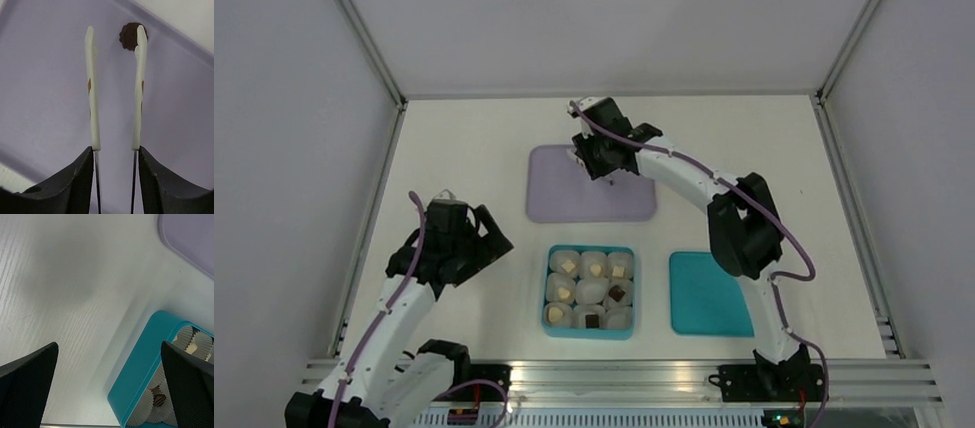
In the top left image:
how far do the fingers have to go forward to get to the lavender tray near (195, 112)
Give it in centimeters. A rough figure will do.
7 centimeters
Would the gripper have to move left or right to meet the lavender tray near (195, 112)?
right
